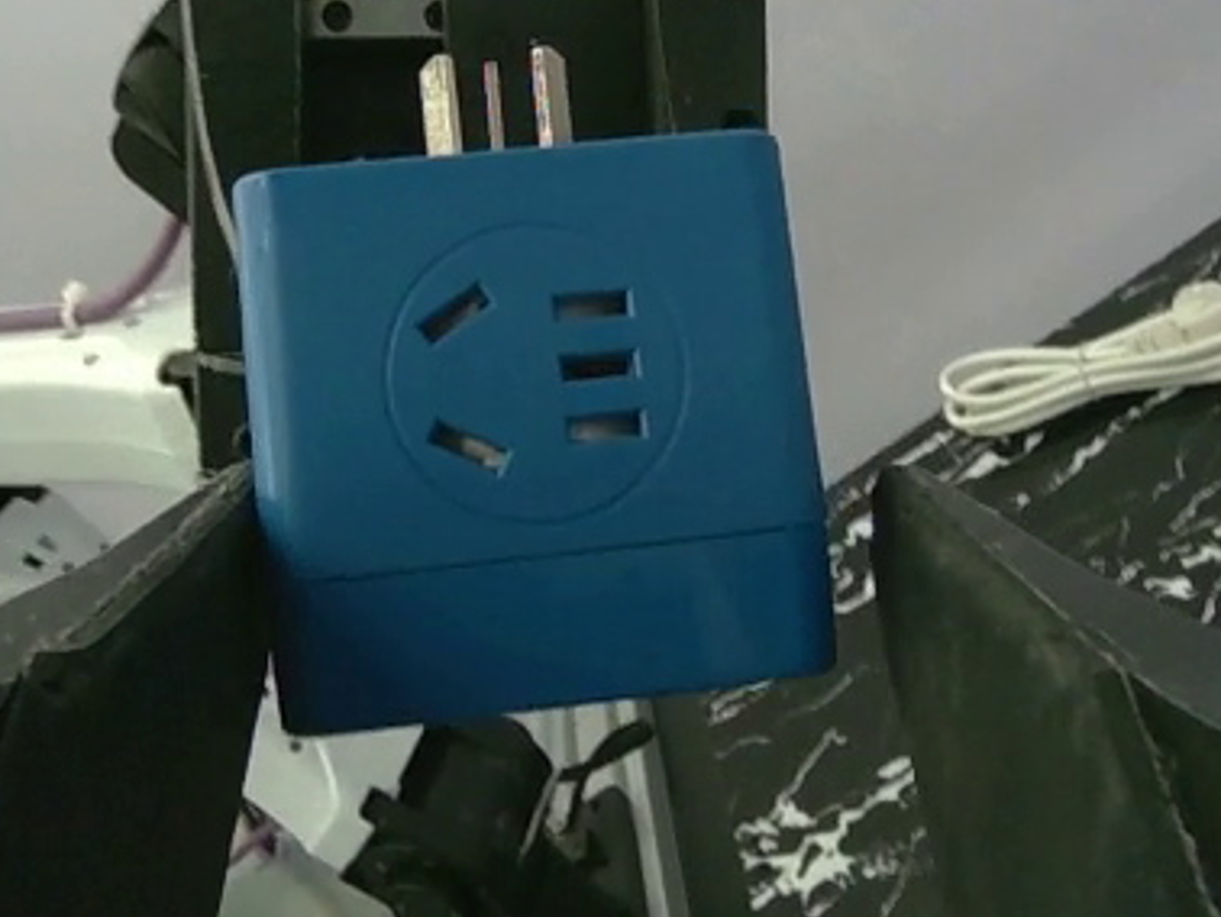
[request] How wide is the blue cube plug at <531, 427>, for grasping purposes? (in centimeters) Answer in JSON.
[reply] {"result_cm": 5.7}
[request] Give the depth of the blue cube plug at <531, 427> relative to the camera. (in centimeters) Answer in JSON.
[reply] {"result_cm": 12.8}
